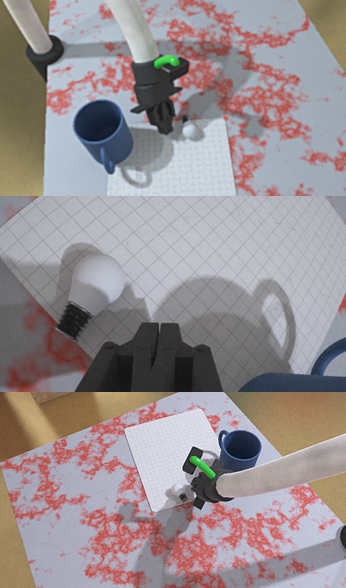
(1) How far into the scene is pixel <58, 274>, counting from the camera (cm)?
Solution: 15.0
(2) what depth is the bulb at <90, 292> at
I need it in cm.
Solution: 12.9
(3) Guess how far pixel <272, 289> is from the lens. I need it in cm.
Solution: 19.9
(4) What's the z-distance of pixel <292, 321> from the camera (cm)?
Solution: 20.0
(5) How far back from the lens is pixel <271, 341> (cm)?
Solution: 19.0
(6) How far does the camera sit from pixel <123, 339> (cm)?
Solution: 15.6
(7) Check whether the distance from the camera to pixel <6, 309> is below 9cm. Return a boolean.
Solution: false
